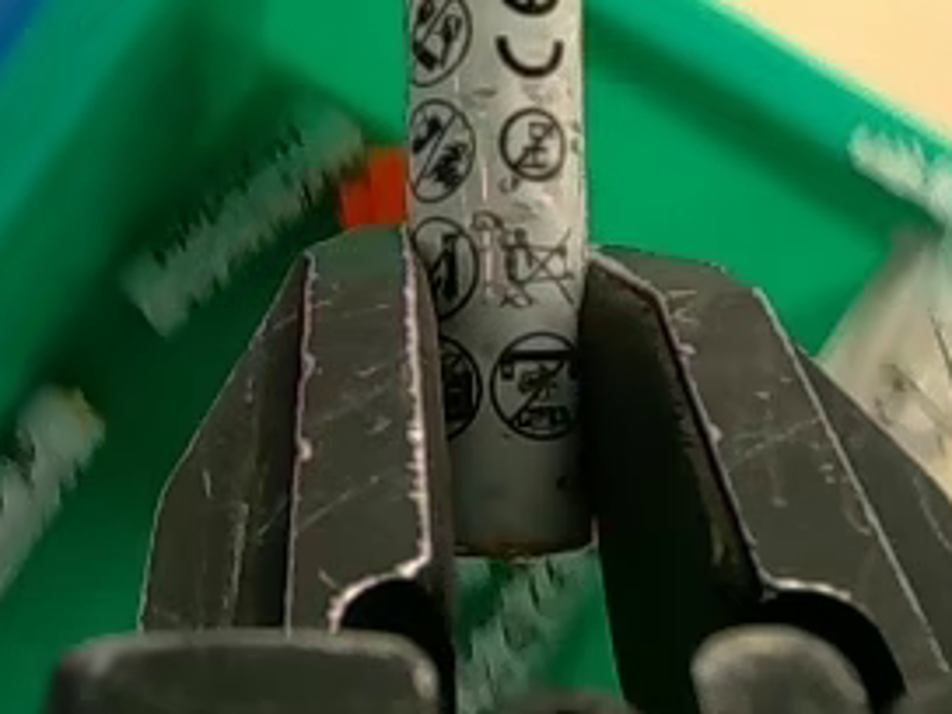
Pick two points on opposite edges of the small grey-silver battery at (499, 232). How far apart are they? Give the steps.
True size ≈ 1.3 cm
Endpoints: (411, 234), (586, 231)
Apparent size = √((586 - 411)² + (234 - 231)²) = 175 px
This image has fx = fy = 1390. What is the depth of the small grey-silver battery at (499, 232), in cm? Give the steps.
Distance = focal length · true size / apparent size = 1390 · 1.3 / 175 = 10.3 cm
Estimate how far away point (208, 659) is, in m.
0.064
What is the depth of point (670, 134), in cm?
18.0
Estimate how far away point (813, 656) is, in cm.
6.4
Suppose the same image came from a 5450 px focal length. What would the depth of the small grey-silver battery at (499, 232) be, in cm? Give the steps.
Distance = focal length · true size / apparent size = 5450 · 1.3 / 175 = 40.5 cm
